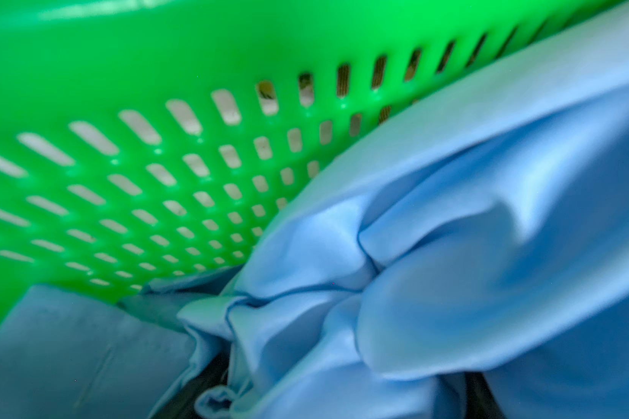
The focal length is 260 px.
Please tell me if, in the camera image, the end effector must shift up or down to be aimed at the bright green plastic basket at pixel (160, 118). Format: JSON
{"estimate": "up"}
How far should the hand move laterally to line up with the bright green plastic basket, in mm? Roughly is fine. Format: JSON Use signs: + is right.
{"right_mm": -42}
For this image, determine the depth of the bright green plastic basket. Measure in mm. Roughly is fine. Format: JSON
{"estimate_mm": 62}
